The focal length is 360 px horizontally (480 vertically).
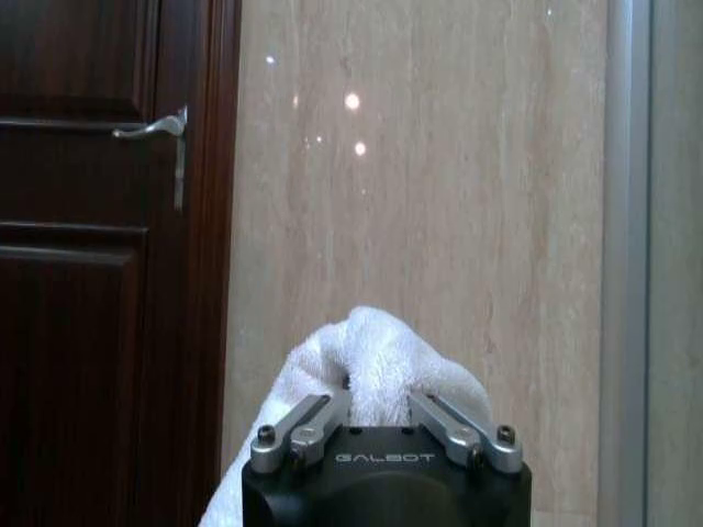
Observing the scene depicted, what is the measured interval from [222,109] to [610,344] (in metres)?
0.551

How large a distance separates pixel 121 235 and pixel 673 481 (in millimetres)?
808

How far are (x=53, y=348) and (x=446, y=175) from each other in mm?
686

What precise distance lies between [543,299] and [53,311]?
2.565 feet

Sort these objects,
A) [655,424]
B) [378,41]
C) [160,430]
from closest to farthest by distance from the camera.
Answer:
1. [655,424]
2. [378,41]
3. [160,430]

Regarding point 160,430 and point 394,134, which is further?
point 160,430

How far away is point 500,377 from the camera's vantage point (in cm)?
46.1

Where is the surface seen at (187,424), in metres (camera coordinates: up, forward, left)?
(-0.155, 0.474, 0.223)

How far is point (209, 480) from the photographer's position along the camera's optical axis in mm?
468

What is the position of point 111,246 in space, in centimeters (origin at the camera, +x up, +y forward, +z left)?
(3.0, 61.0, 41.8)

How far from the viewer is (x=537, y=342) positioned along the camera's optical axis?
459 millimetres

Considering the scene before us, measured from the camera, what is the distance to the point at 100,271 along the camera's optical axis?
610mm

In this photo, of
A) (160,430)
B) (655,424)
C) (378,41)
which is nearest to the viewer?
(655,424)

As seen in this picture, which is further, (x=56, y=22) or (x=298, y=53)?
(x=56, y=22)

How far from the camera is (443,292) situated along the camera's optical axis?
470mm

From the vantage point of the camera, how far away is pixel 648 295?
0.415 metres

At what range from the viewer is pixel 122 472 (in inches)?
23.57

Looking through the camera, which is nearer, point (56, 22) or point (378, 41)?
point (378, 41)

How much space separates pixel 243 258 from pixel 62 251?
37.6 centimetres

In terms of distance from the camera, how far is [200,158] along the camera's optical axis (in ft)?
1.594

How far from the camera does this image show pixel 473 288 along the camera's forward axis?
467mm

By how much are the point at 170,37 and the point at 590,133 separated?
66.6 cm

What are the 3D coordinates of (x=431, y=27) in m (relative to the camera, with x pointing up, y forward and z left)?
(0.248, 0.485, -0.105)
